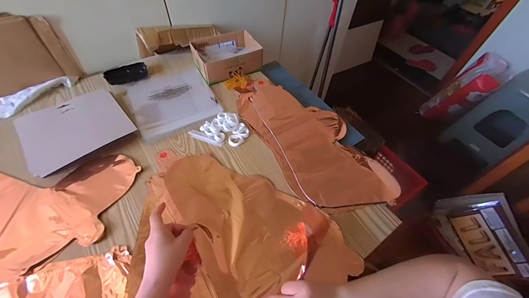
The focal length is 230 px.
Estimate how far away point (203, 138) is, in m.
0.556
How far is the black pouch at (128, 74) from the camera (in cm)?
66.7
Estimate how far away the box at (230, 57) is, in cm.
70.4
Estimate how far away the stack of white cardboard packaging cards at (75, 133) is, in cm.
53.0
